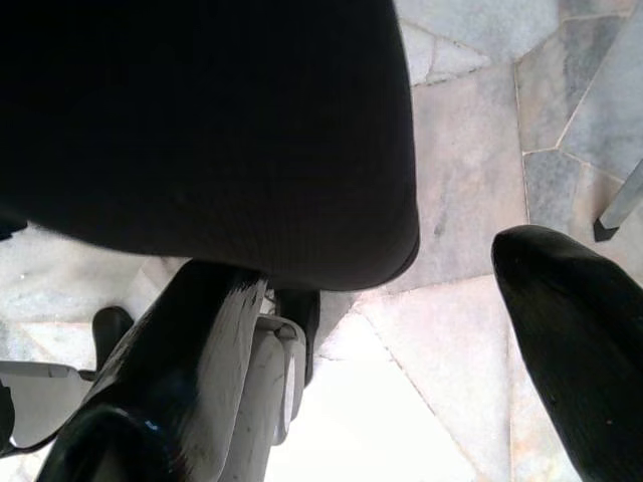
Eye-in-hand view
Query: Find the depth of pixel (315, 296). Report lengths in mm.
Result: About 599 mm from the camera.
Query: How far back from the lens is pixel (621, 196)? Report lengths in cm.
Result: Somewhere near 59.2 cm.
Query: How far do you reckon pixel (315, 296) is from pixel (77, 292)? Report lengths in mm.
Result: They're about 358 mm apart.
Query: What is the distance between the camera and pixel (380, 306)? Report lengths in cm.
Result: It's about 60.5 cm away.
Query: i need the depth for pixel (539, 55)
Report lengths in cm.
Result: Its depth is about 57.6 cm.
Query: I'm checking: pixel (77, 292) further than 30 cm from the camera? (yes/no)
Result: Yes
